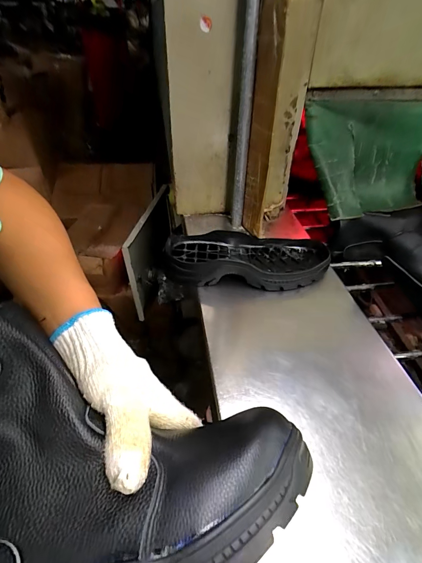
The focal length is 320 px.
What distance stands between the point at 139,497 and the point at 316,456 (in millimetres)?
190

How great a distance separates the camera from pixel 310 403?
357 mm

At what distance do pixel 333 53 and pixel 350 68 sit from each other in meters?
0.08

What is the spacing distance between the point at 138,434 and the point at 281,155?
0.54 meters

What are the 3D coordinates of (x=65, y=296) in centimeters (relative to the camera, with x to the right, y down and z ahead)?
(-14.4, 1.5, 31.5)

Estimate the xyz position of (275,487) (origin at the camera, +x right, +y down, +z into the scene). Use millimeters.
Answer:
(43, 138, 213)

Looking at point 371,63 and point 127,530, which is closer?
point 127,530

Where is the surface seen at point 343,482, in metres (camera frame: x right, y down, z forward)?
(0.124, 0.188, 0.297)

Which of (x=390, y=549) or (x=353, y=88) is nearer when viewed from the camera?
(x=390, y=549)

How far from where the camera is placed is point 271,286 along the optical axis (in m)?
0.50

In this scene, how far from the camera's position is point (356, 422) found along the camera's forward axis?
341 millimetres

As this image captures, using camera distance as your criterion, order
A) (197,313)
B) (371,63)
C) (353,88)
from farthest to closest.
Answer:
(197,313)
(371,63)
(353,88)

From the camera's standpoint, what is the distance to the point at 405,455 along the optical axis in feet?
1.04

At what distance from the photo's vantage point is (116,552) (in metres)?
0.18

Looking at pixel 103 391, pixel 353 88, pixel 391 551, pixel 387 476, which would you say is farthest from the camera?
pixel 353 88

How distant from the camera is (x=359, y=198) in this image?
621 mm

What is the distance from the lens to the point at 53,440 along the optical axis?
0.21 metres

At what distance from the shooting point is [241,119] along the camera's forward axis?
52.3 cm

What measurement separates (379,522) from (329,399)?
11.4cm

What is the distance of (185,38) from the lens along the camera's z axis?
0.54 metres

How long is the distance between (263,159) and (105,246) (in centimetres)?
76.6

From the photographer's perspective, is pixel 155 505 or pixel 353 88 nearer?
pixel 155 505

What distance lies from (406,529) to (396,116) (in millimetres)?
648
